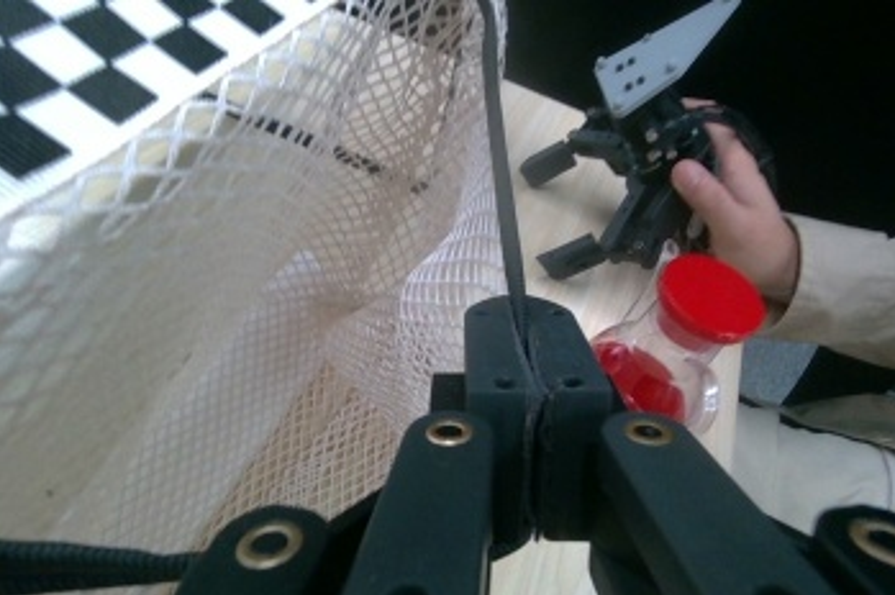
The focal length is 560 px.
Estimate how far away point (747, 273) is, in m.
0.359
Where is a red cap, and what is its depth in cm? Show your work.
Position in the image: (709, 298)
Edge pixels: (671, 261), (746, 335)
Size in the image = sqrt((746 - 671)**2 + (335 - 261)**2) = 105 px
Real size ~ 4.1 cm
Depth = focal length * real size / size in the image = 560 * 4.1 / 105 = 21.9 cm
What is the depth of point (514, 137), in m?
0.484
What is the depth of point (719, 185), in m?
0.331
